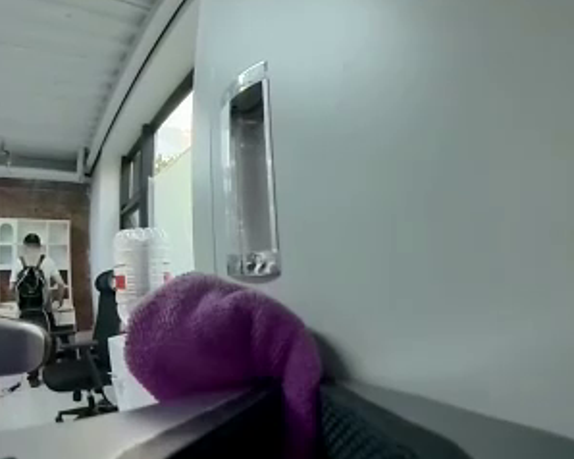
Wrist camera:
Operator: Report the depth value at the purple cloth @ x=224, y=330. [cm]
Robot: About 10.3 cm from the camera.
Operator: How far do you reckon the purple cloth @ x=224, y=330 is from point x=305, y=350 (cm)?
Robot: Around 3.1 cm, point to point.
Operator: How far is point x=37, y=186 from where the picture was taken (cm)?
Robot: Approximately 329.9 cm.
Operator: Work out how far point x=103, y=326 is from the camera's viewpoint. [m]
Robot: About 1.961 m.
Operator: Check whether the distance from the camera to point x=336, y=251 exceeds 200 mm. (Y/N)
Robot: N
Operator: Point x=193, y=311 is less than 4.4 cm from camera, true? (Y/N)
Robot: N
